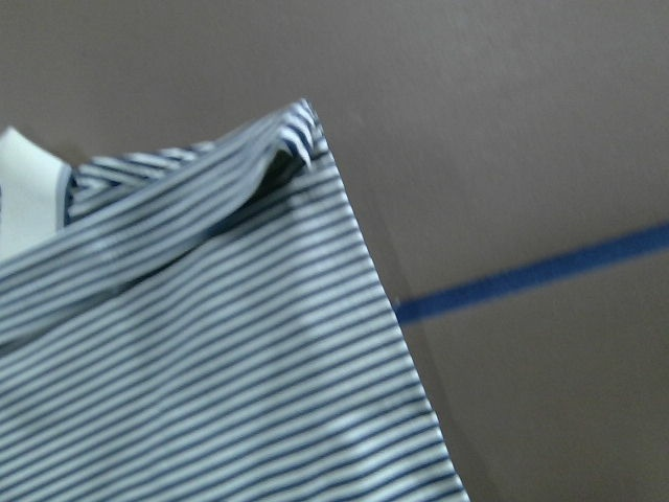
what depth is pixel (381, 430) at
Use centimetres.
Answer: 19.5
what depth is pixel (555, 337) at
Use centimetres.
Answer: 19.0
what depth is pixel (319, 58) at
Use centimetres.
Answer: 22.8
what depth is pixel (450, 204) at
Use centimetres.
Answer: 20.6
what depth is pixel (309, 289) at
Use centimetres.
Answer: 20.6
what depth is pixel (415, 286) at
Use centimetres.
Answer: 20.5
